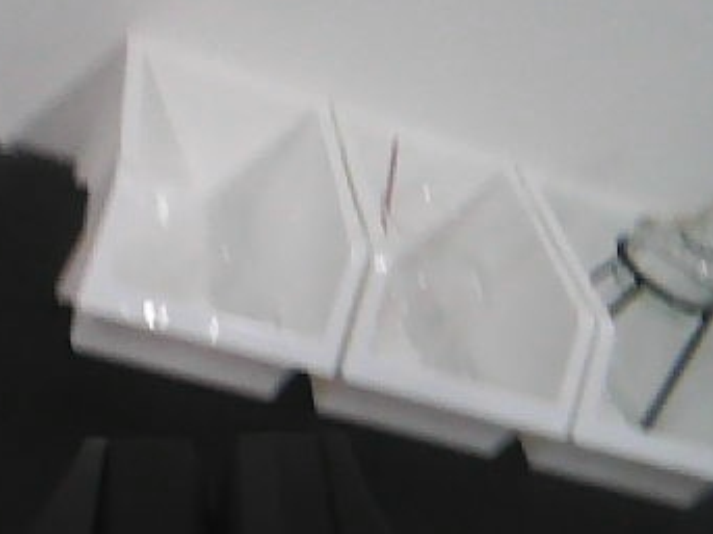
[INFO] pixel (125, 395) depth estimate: 23.4 inches
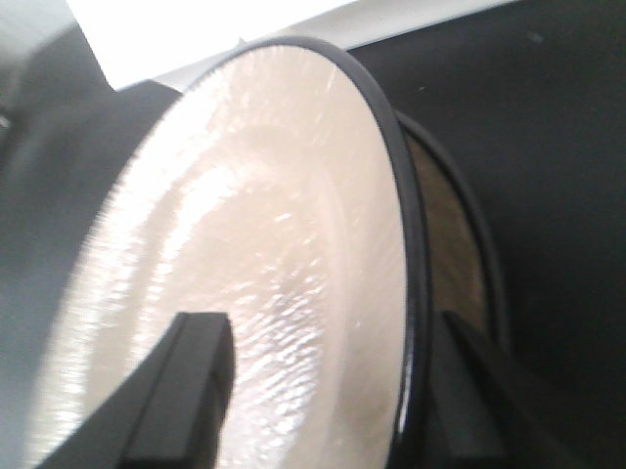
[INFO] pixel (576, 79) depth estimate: 8.0 inches
